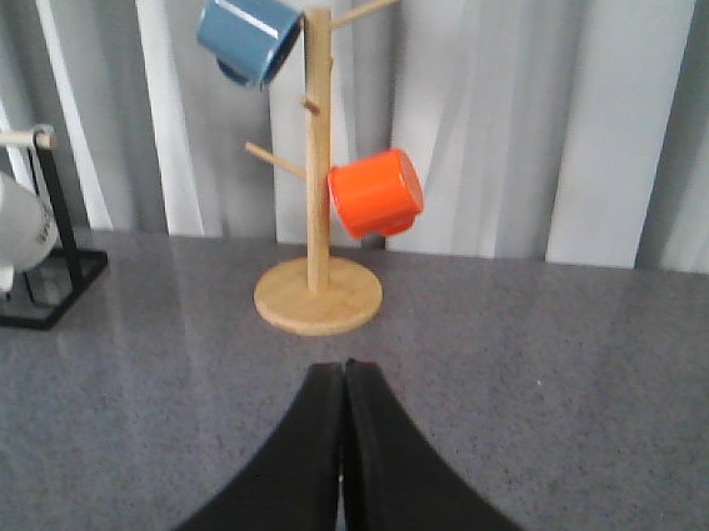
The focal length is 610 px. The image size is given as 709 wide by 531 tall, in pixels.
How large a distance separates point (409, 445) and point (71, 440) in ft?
1.52

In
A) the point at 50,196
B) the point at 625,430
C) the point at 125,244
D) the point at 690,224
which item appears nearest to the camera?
the point at 625,430

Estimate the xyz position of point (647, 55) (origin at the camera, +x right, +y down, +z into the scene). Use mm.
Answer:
(264, -190, 565)

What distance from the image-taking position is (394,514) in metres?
0.07

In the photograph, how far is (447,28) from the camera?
0.58 m

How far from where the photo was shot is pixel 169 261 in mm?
697

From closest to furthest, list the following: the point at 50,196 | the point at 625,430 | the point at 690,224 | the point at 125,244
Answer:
1. the point at 625,430
2. the point at 50,196
3. the point at 690,224
4. the point at 125,244

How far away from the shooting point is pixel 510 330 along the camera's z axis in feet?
1.96

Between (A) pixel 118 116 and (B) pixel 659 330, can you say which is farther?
(A) pixel 118 116

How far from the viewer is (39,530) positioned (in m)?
0.41

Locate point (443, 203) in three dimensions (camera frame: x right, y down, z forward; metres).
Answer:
(0.098, -0.069, 0.682)

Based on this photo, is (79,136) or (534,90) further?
(79,136)

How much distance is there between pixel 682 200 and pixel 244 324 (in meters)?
0.47

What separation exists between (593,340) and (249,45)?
0.41m

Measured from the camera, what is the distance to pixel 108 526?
41.2 centimetres

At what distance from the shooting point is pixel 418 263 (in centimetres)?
70.2

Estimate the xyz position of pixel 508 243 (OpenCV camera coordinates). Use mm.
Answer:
(178, -26, 717)

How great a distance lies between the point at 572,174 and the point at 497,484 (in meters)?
0.34

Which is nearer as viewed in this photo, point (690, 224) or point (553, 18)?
point (553, 18)

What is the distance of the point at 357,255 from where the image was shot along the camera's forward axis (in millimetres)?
714

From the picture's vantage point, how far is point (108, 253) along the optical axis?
71.0cm

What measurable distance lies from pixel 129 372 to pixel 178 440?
0.319 ft

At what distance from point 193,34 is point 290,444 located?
63.2cm
